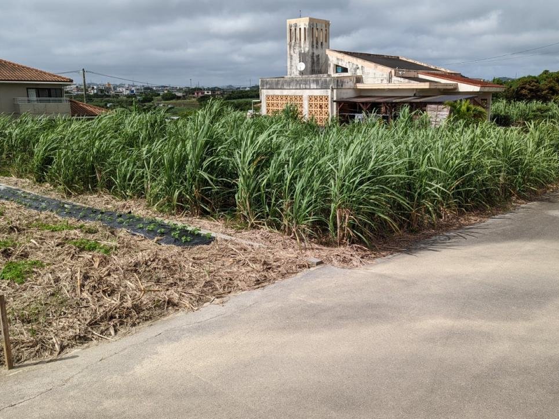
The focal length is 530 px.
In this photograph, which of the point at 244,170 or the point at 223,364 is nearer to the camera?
the point at 223,364

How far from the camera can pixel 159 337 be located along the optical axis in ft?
14.2

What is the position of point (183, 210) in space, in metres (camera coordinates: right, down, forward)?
(-1.43, 0.02, 8.12)

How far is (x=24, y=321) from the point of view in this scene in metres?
4.45

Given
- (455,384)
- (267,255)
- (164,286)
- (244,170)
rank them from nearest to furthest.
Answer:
(455,384)
(164,286)
(267,255)
(244,170)

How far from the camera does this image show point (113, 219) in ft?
25.8

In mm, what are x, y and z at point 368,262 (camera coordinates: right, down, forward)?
(1037, 615, 6143)

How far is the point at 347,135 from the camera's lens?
9.26 m

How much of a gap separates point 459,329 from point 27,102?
1568 inches

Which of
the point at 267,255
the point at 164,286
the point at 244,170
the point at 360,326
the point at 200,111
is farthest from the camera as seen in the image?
the point at 200,111

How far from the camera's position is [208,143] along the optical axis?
8146 mm

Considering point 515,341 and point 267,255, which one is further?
point 267,255

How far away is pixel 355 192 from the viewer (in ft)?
21.1

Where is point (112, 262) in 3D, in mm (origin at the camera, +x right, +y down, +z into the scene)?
(-1716, 550, 5619)

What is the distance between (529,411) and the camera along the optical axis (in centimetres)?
317

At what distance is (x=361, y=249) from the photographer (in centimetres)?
644

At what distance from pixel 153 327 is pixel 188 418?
4.69ft

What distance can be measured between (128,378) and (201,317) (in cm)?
107

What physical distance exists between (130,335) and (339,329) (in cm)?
170

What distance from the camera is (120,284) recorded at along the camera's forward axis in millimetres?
5145

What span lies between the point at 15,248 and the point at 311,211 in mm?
3425

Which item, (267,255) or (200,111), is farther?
(200,111)

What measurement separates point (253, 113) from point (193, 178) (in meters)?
5.99
